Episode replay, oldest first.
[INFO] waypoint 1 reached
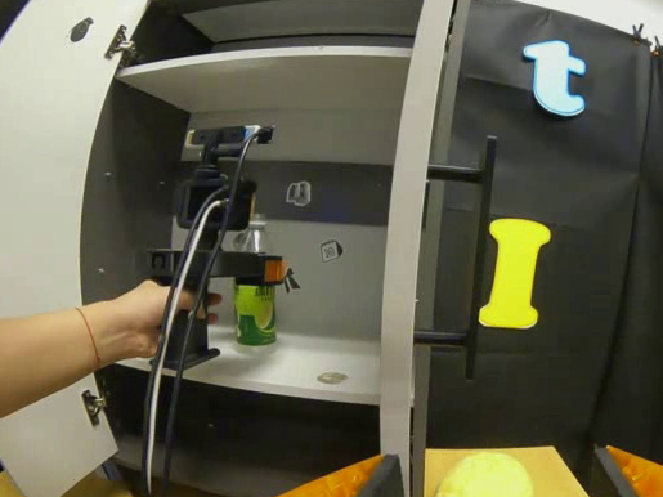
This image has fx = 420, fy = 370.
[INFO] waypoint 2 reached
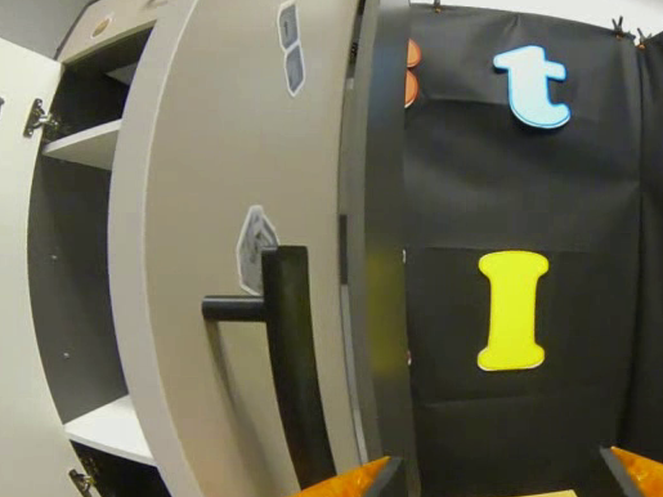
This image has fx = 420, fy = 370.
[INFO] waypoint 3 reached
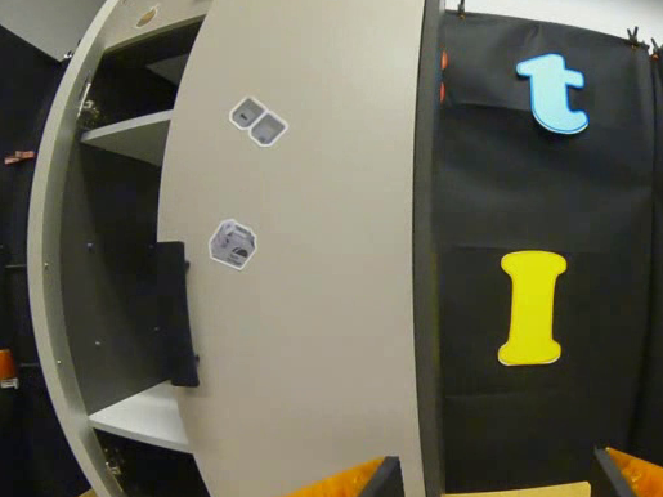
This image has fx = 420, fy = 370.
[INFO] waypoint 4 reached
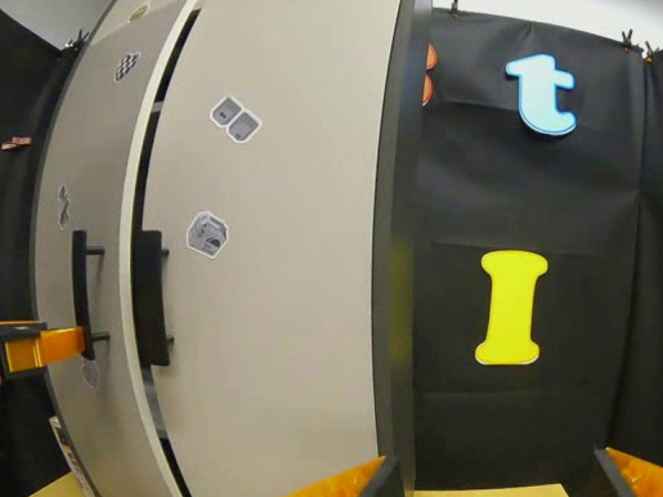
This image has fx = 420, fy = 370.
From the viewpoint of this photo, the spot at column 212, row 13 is 41cm away.
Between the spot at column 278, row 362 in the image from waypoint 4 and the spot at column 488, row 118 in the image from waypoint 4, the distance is 84cm.
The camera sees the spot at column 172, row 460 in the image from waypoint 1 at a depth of 58cm.
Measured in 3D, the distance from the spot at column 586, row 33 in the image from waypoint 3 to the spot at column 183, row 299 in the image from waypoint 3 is 124cm.
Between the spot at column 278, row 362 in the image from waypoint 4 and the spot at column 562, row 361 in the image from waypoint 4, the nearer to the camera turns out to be the spot at column 278, row 362 in the image from waypoint 4.
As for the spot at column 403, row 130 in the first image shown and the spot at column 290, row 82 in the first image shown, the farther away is the spot at column 290, row 82 in the first image shown.
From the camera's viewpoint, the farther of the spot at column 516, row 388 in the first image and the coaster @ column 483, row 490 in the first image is the spot at column 516, row 388 in the first image.
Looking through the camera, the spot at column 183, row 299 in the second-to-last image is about 35cm away.
